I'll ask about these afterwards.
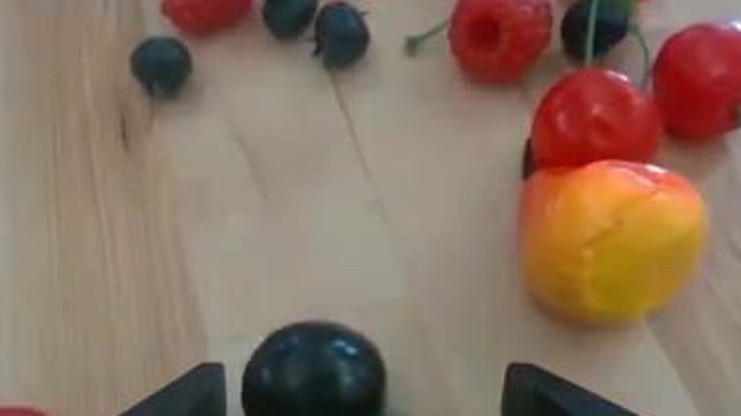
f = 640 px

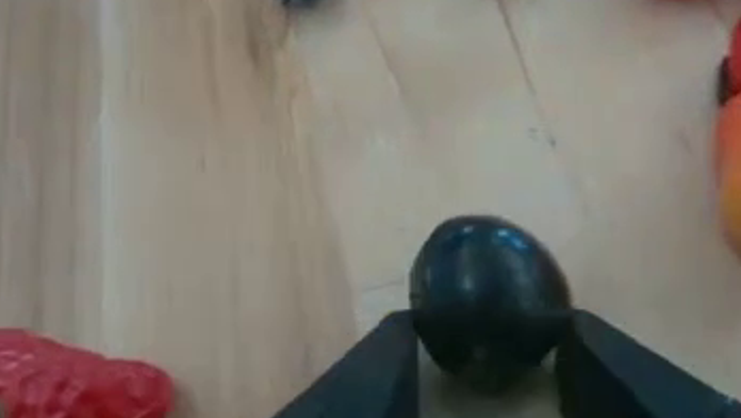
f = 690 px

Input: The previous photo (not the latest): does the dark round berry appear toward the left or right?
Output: Left.
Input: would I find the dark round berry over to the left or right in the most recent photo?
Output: Right.
